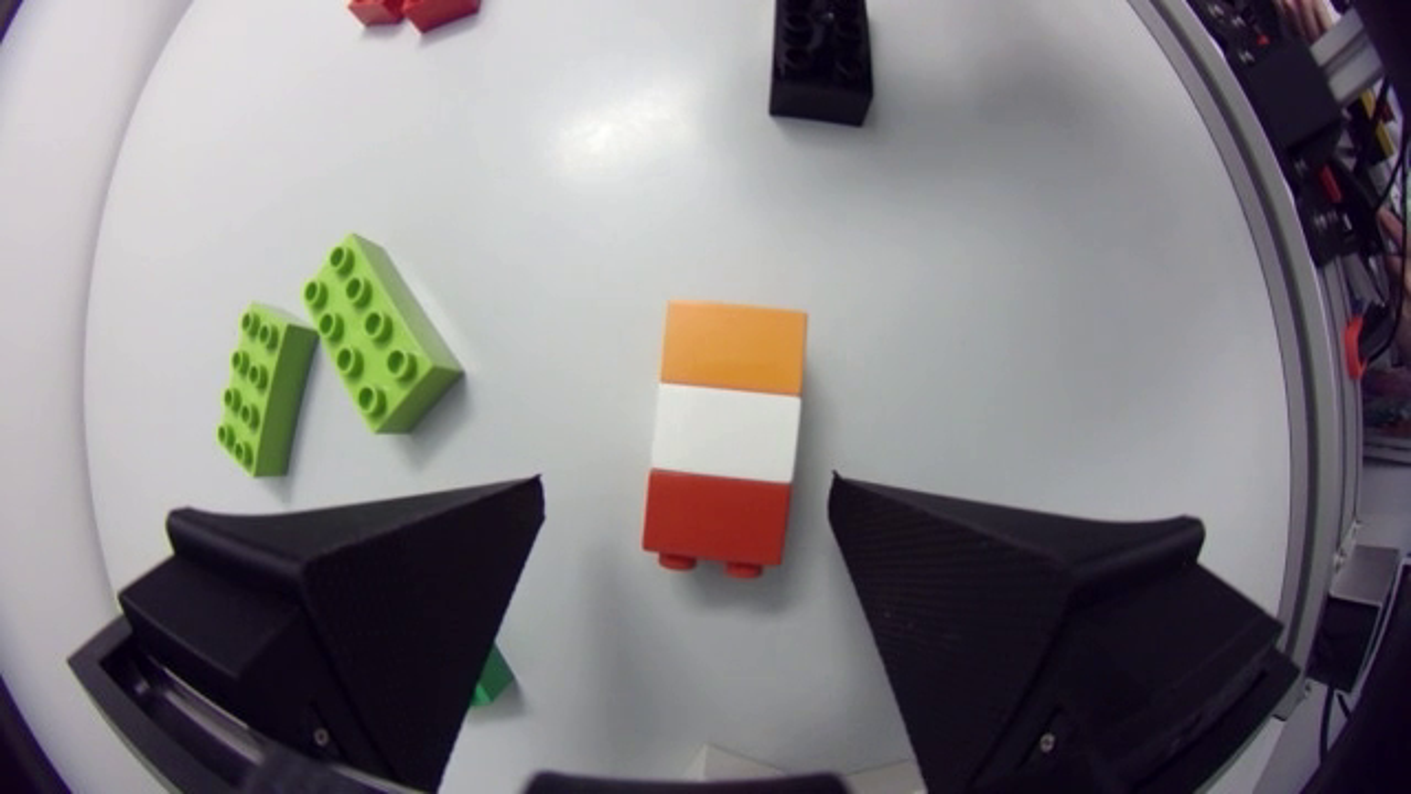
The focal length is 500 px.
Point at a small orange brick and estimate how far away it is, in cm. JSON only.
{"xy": [733, 345], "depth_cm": 10.9}
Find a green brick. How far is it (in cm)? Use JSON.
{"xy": [393, 362], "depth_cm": 13.1}
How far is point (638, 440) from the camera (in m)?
0.141
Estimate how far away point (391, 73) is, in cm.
17.1
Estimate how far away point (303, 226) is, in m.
0.167
